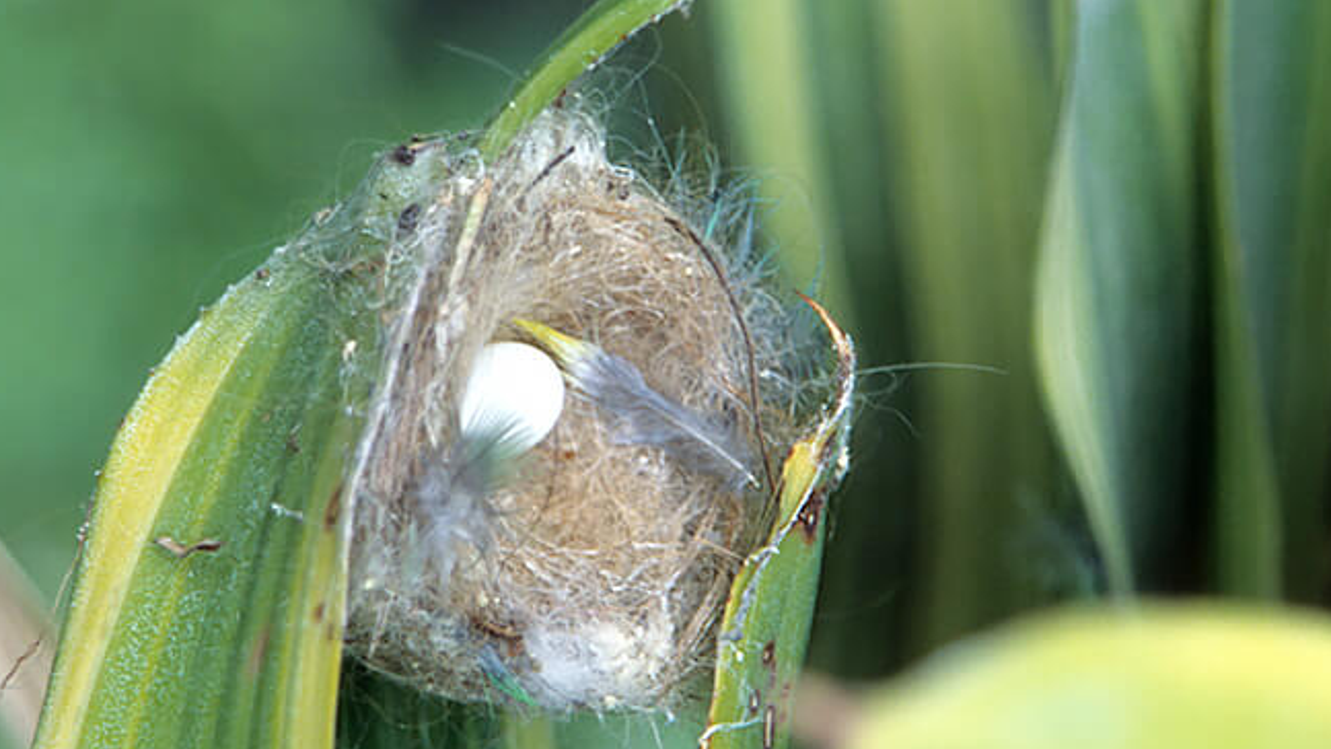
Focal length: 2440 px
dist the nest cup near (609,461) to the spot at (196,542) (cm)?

7.8 cm

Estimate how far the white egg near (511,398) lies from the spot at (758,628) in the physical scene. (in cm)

5.5 cm

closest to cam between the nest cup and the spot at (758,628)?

the spot at (758,628)

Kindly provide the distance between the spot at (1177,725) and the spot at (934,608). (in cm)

19.4 cm

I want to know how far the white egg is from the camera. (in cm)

29.9 cm

